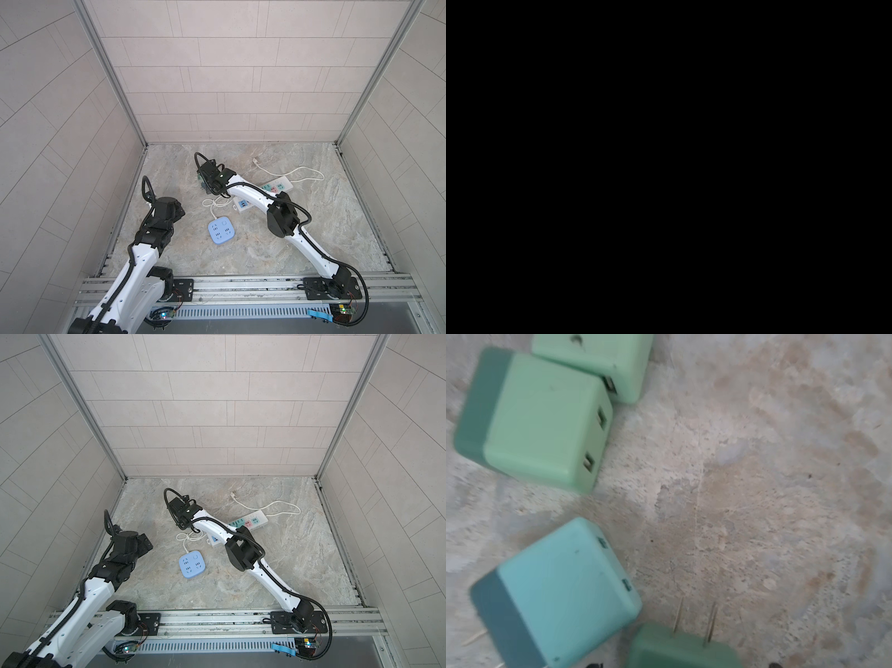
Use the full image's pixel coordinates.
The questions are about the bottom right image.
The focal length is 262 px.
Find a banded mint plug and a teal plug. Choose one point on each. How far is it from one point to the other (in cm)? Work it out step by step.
Banded mint plug: at (540, 419), depth: about 9.5 cm
Teal plug: at (560, 598), depth: about 8.8 cm
Gap in the image plane: about 6.0 cm
Depth gap = 9.5 - 8.8 = 0.7 cm
Straight-line distance = sqrt(gap in the image plane^2 + depth gap^2) = sqrt(6.0^2 + 0.7^2) = 6.0 cm
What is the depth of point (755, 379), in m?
0.127
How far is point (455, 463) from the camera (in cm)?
11.8
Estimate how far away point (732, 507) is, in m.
0.120
